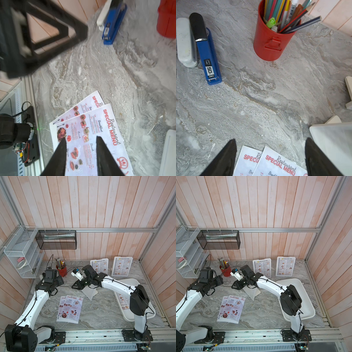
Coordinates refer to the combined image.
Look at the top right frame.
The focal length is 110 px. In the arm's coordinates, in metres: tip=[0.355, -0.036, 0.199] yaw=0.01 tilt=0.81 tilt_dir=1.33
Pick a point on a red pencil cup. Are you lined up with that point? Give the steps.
Red pencil cup: at (272, 43)
Going straight down, the gripper lands at: (251, 127)
Error right in the picture: about 0.031 m
Error up in the picture: about 0.167 m
Picture right, in the arm's axes = (cos(yaw), sin(yaw)) = (cos(0.01), sin(0.01)) = (1.000, 0.010)
Picture up, in the arm's axes = (-sin(yaw), cos(yaw)) = (-0.010, 1.000)
Move = error right * picture right + error up * picture up = 0.031 * (1.000, 0.010) + 0.167 * (-0.010, 1.000) = (0.029, 0.167) m
Goal = tip + move = (0.355, -0.036) + (0.029, 0.167) = (0.384, 0.131) m
Length of the move = sqrt(0.029^2 + 0.167^2) = 0.169 m
Lined up (within 0.02 m)? 0.169 >= 0.02, so no
